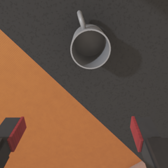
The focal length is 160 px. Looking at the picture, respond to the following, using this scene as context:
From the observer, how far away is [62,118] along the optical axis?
1564mm

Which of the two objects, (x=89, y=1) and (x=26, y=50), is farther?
(x=26, y=50)

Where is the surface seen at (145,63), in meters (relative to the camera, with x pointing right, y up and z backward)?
(0.178, 0.058, -0.451)

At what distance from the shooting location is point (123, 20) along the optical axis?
15.73 inches

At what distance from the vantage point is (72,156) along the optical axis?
71.22 inches

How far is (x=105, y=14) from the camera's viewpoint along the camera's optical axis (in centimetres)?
39.3

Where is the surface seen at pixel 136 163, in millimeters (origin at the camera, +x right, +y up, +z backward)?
(633, -952, -1875)

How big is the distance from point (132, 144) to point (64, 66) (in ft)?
1.30

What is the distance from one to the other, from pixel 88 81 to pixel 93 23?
0.16m

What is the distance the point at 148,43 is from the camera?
1.397ft

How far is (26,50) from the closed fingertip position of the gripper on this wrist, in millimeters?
369

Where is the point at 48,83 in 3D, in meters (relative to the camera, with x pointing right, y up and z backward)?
(-0.308, 0.008, -1.389)

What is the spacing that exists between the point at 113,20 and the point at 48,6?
165 millimetres

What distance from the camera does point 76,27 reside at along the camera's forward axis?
0.41 metres

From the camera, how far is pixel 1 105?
148.8cm

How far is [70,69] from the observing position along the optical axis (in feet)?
1.50

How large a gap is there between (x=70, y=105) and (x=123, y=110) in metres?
1.01

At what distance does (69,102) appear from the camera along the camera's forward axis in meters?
1.48

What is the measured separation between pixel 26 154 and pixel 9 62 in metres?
1.07

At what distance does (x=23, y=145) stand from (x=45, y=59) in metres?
1.57

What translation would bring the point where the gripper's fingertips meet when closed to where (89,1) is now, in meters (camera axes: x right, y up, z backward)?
(0.017, 0.227, -0.262)
